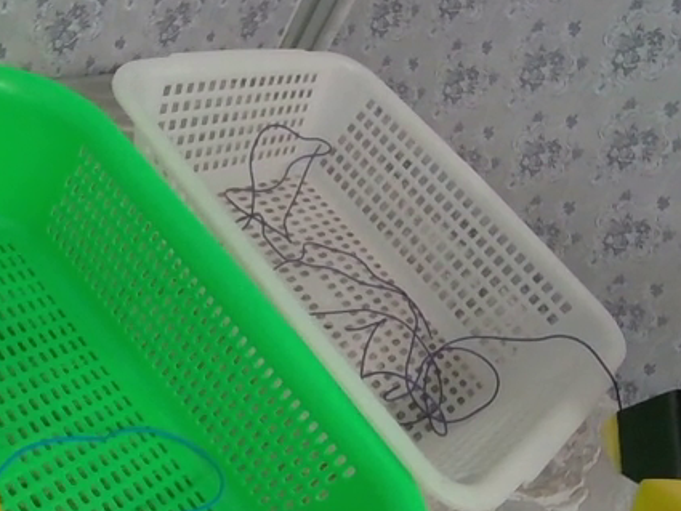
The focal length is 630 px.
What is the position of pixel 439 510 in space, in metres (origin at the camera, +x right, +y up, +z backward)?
(0.067, -0.173, -0.424)

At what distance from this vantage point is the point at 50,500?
0.301 metres

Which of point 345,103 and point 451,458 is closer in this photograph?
point 451,458

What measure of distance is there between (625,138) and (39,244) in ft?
1.707

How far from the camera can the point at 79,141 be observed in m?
0.364

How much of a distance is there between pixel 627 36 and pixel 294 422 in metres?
0.479

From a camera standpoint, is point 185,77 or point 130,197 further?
point 185,77

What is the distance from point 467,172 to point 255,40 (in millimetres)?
333

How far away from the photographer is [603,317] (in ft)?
1.595

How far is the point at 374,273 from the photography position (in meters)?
0.548

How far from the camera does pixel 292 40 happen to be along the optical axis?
76.2cm

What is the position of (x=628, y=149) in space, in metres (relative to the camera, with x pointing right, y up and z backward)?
(0.272, 0.099, -0.612)

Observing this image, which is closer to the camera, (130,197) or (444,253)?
(130,197)

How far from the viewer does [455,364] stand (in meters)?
0.523

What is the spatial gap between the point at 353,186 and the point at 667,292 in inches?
12.79

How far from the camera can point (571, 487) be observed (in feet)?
1.647

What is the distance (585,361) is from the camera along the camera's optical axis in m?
0.465

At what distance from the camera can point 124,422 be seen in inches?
13.72

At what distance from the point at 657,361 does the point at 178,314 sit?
51.6 cm

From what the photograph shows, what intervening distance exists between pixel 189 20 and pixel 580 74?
383 millimetres

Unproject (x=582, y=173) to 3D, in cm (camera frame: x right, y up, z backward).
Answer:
(24.0, 8.1, -64.3)

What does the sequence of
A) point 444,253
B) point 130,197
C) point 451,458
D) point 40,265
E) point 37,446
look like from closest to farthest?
point 37,446, point 130,197, point 40,265, point 451,458, point 444,253

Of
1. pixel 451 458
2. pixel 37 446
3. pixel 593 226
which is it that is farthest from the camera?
pixel 593 226
